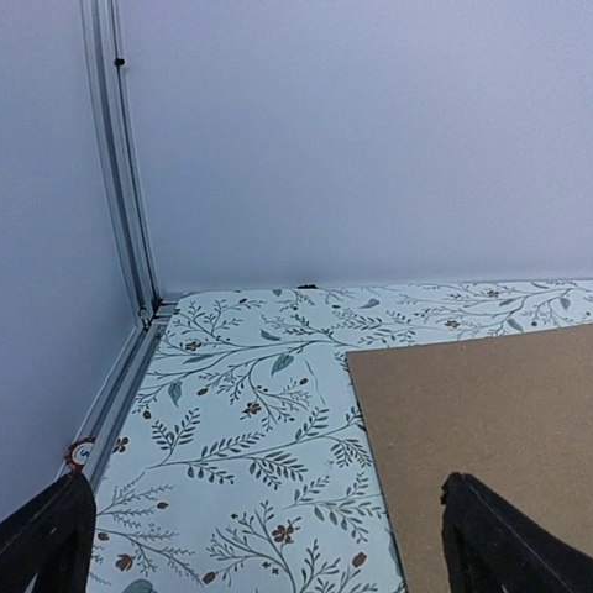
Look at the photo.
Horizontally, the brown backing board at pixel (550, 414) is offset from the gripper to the right.
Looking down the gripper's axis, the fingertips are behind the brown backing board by 0.140 metres.
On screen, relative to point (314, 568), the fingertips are higher.
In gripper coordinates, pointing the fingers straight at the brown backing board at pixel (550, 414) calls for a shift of 0.223 metres right and 0.116 metres down.
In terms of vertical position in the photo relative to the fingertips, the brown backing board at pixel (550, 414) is further up.
